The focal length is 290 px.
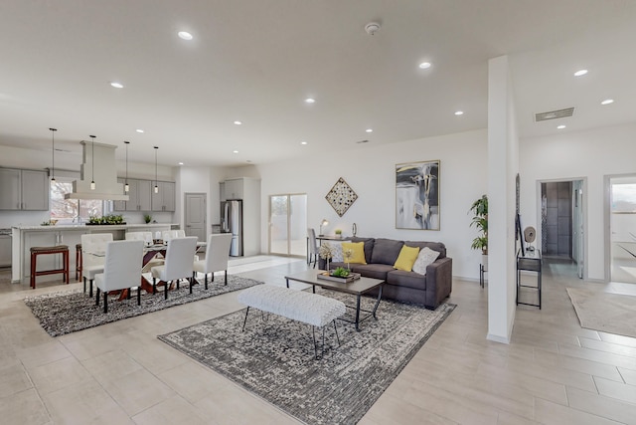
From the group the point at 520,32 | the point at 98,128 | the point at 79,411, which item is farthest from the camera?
the point at 98,128

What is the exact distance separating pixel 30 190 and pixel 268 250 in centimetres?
615

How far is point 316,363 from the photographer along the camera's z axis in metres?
2.62

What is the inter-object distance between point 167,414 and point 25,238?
586cm

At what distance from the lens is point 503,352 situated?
2805mm

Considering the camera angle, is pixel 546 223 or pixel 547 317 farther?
pixel 546 223

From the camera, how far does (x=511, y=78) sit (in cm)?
339

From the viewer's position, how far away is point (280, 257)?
9031 mm

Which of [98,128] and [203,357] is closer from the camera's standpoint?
[203,357]

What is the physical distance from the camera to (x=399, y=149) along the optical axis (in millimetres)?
6641

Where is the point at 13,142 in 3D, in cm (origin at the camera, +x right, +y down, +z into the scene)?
(-675, -154, 640)

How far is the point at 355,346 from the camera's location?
2936 millimetres

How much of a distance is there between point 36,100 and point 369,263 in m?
5.63

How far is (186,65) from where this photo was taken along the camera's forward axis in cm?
312

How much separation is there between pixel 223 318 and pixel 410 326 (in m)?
2.35

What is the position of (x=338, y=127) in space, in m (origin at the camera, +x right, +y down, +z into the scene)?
(0.39, -1.61, 5.49)

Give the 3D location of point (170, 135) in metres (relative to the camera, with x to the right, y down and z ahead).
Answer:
(-3.04, -1.57, 5.94)

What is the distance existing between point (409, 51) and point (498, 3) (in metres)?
0.80

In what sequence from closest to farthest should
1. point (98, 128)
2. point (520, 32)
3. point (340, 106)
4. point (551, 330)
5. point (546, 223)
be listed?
1. point (520, 32)
2. point (551, 330)
3. point (340, 106)
4. point (98, 128)
5. point (546, 223)

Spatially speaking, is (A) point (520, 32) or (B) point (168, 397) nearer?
(B) point (168, 397)

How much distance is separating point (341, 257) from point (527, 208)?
4.10 meters

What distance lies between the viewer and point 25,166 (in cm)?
704

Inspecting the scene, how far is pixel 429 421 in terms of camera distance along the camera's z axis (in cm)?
189
